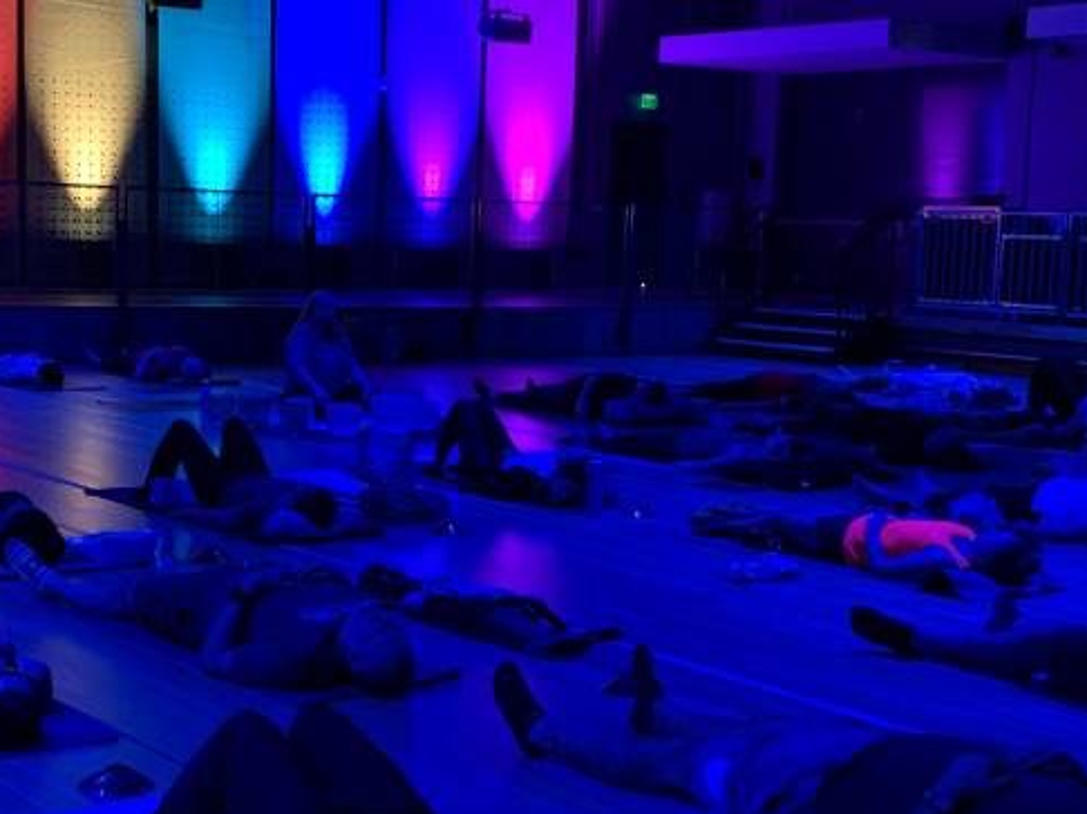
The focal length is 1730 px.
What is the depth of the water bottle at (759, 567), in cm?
669.9
